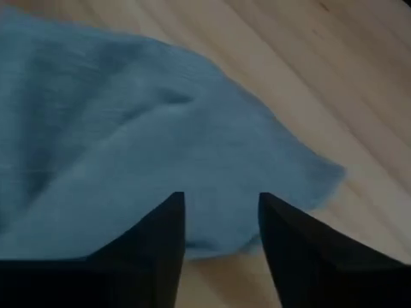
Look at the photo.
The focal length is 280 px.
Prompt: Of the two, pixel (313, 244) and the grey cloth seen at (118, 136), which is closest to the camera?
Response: pixel (313, 244)

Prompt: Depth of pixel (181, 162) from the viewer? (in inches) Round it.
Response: around 7 in

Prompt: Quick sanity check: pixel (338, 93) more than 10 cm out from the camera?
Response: yep

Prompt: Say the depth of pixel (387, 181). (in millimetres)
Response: around 190 mm

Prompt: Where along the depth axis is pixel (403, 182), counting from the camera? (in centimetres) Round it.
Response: around 19 cm

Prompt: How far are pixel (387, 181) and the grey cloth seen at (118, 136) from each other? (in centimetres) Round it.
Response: around 18 cm

